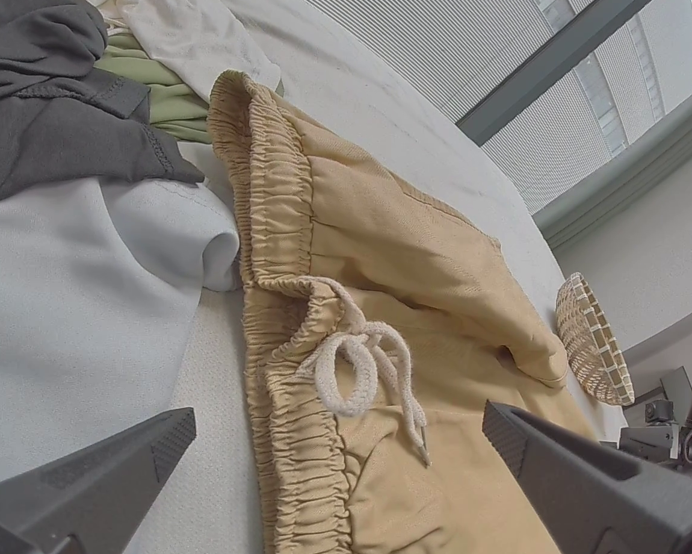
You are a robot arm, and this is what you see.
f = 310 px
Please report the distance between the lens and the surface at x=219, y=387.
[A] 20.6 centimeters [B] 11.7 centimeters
B
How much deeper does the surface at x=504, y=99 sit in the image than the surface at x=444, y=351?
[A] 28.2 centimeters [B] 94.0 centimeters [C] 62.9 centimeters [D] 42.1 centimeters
B
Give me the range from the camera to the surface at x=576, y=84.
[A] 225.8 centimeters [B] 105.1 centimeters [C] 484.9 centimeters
B
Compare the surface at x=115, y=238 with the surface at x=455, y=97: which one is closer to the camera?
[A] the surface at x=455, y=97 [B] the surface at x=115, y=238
B
